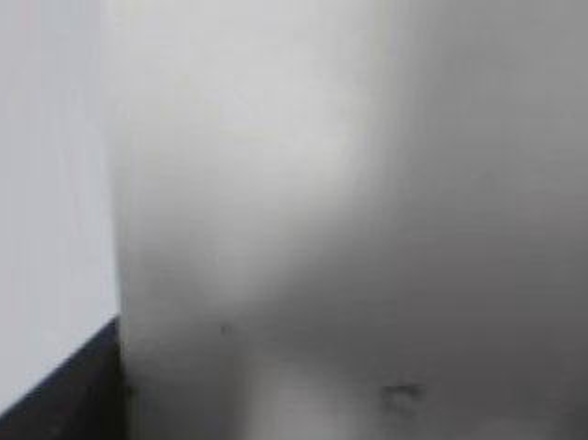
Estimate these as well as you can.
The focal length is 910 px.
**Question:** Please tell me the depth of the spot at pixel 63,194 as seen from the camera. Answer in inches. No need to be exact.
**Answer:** Close to 9 inches.

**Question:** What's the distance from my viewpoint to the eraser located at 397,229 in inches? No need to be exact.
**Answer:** Depth: 4 inches.

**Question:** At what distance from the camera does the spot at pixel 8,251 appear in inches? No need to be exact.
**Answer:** I'd say 10 inches.

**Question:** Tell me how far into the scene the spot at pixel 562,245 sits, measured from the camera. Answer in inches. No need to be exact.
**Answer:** Approximately 4 inches.

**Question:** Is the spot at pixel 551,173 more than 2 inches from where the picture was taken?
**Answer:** Yes

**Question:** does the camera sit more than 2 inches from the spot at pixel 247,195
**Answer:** Yes

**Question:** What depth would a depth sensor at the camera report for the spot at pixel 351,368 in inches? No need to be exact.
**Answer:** It's about 4 inches away.

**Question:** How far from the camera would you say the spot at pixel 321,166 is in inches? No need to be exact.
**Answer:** It's about 4 inches away.

